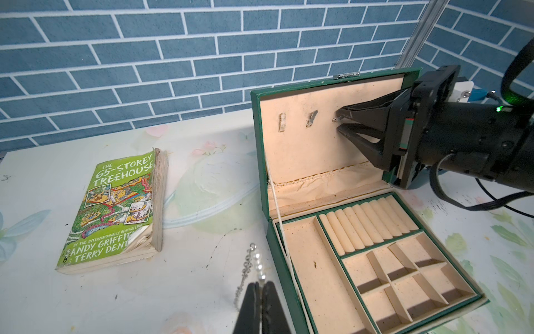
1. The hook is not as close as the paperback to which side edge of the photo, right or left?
left
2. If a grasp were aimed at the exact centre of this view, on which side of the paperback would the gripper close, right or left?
right
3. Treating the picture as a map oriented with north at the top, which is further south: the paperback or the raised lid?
the paperback
